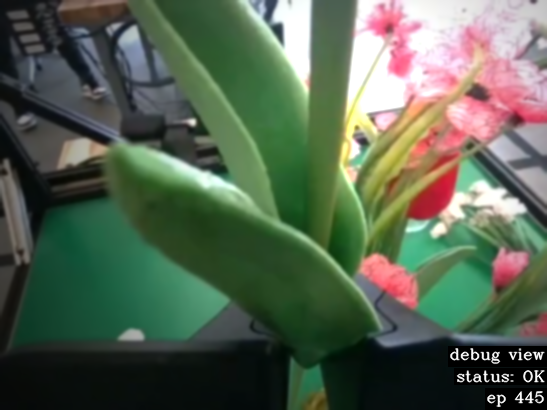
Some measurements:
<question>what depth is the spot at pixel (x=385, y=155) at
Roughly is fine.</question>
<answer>Roughly 141 mm from the viewpoint.</answer>
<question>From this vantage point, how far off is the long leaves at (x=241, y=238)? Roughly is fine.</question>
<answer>It's roughly 58 mm from the lens.</answer>
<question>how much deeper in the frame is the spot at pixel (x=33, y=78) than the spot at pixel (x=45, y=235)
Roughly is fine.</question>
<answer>The spot at pixel (x=33, y=78) is 2071 mm farther back.</answer>
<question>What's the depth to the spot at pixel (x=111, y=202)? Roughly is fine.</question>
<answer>Around 606 mm.</answer>
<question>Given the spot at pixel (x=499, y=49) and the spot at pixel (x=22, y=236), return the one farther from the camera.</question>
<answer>The spot at pixel (x=22, y=236), it's more distant.</answer>
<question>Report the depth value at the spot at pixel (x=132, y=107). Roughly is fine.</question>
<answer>1673 mm from the camera.</answer>
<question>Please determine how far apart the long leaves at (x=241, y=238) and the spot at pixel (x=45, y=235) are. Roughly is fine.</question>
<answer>roughly 613 mm</answer>
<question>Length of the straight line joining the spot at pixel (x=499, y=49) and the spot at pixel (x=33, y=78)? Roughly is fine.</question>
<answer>Just about 3221 mm.</answer>
